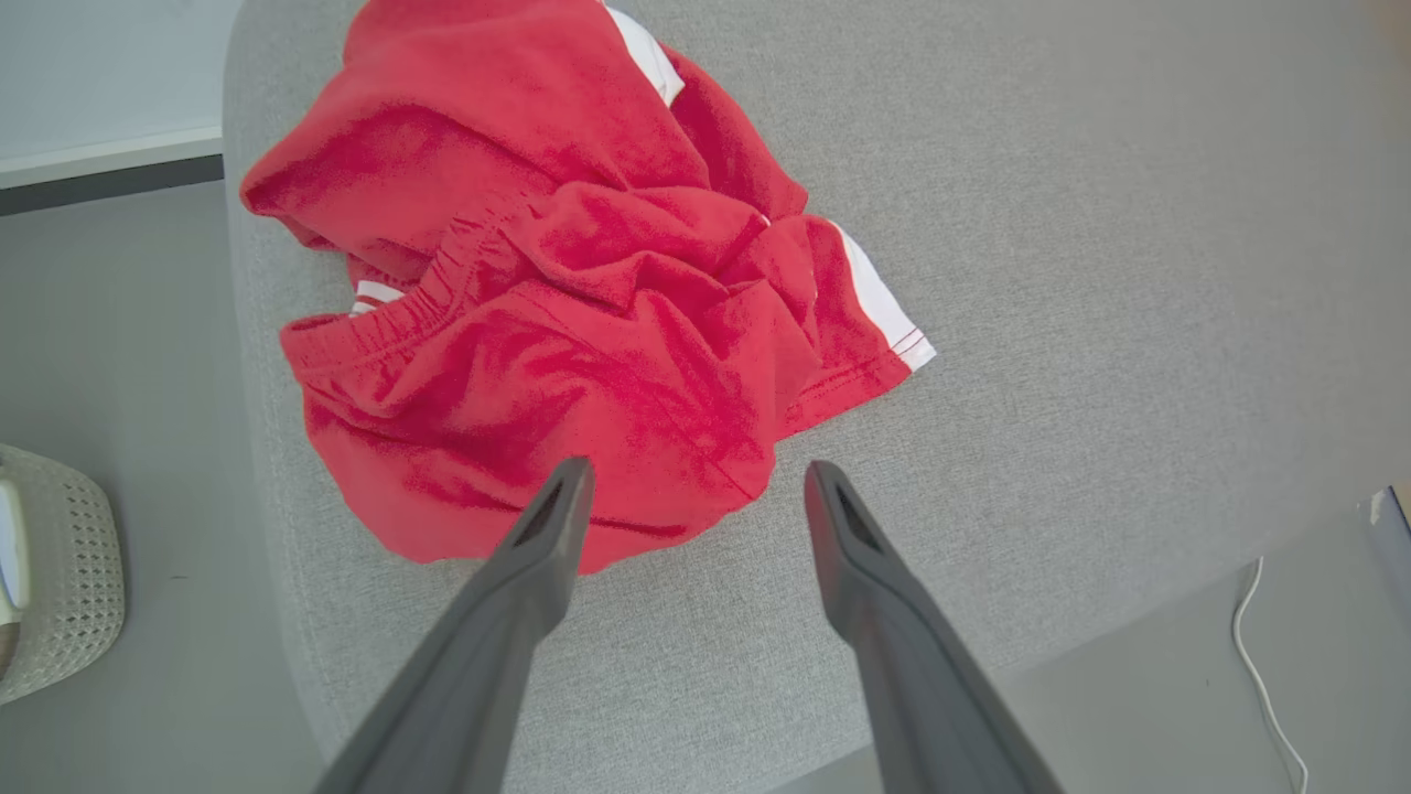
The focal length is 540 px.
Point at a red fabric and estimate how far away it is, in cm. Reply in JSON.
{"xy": [629, 329], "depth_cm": 14.6}
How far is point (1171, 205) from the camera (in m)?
0.310
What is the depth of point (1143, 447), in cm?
27.2
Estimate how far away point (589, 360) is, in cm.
14.7
